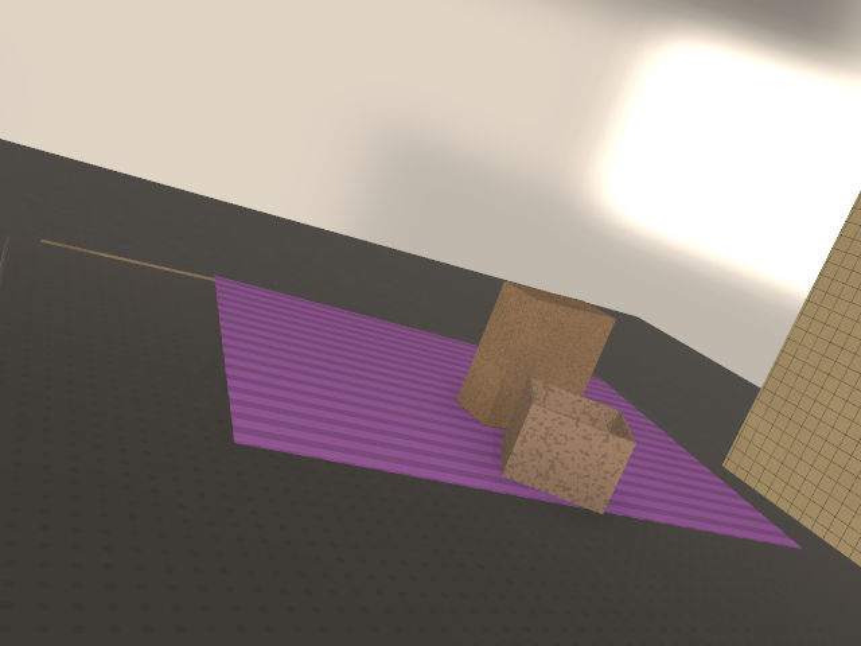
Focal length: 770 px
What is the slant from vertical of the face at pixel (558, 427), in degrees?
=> 0
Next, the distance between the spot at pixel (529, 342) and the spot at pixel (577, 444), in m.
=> 0.09
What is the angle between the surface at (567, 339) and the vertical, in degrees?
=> 0
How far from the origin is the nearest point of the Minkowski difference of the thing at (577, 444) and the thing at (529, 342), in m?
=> 0.02
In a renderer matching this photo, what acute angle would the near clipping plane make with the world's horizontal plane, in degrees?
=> 76
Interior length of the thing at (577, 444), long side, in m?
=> 0.06
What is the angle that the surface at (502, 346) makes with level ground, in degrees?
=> 90
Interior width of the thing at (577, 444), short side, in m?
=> 0.05
